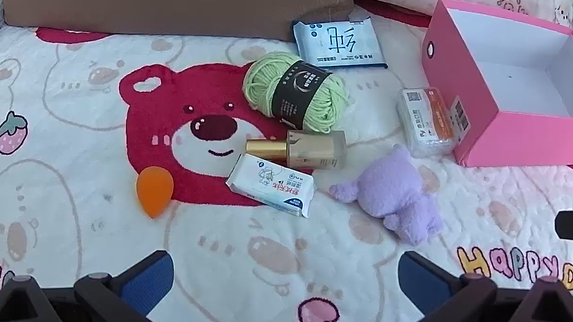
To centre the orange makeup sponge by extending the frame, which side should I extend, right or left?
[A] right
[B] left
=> B
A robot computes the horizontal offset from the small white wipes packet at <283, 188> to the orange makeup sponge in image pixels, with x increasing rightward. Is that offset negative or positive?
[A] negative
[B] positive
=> A
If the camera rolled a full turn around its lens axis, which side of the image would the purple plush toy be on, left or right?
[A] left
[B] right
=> B
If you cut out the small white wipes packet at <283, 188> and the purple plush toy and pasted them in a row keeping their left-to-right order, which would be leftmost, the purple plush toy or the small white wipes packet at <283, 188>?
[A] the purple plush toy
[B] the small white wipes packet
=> B
